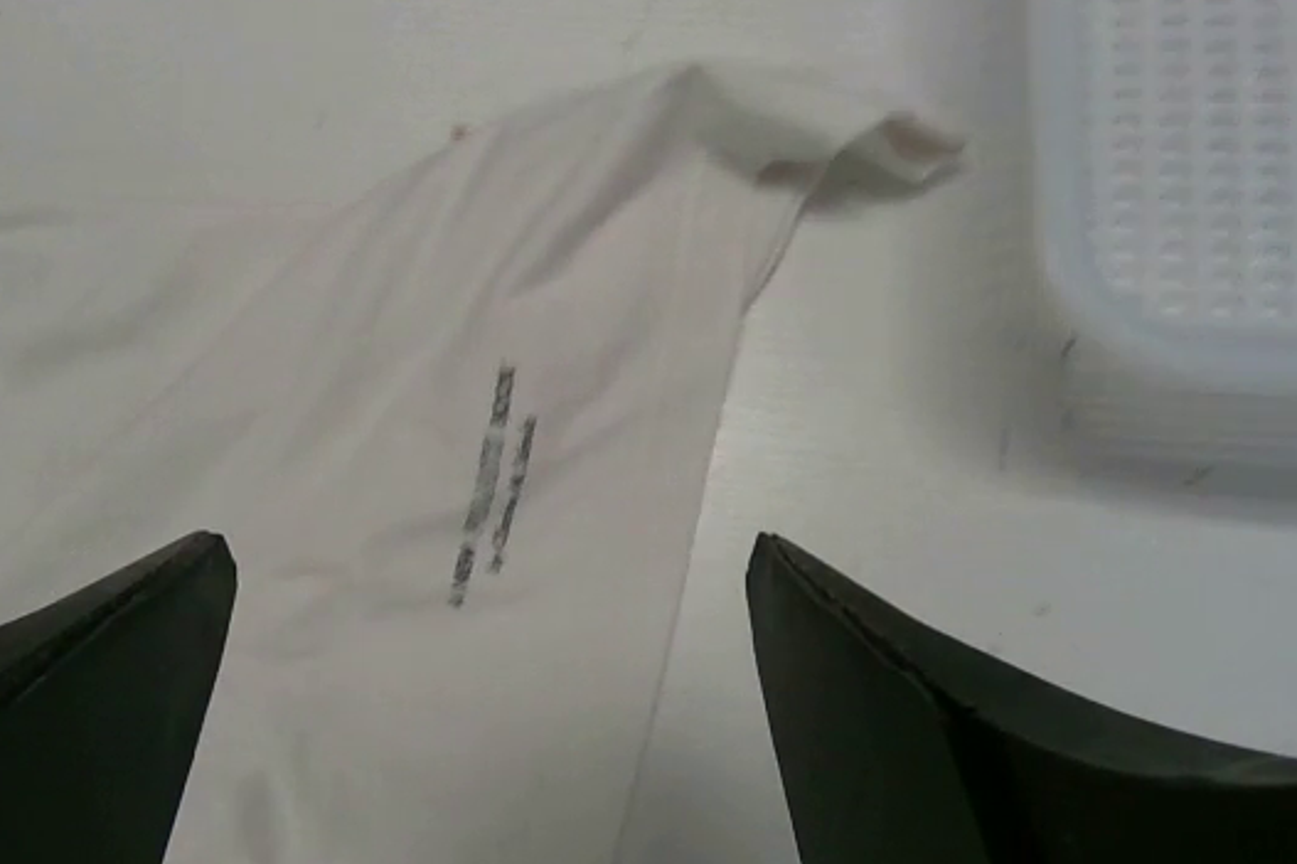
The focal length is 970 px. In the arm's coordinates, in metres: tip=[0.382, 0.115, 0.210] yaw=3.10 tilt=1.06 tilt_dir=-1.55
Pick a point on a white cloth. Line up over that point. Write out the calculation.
White cloth: at (358, 658)
Going straight down, the gripper lands at: (577, 590)
Offset right in the image: about -0.079 m
Offset up in the image: about -0.025 m
Image right, in the arm's axes = (cos(yaw), sin(yaw)) = (cos(3.10), sin(3.10)) = (-0.999, 0.042)
Image up, in the arm's axes = (-sin(yaw), cos(yaw)) = (-0.042, -0.999)
Move = offset right * image right + offset up * image up = -0.079 * (-0.999, 0.042) + (-0.025) * (-0.042, -0.999) = (0.080, 0.022) m
Goal = tip + move = (0.382, 0.115) + (0.080, 0.022) = (0.462, 0.137) m
Distance to move = sqrt(0.080^2 + 0.022^2) = 0.083 m
Already lined up (within 0.02 m)? 0.083 >= 0.02, so no
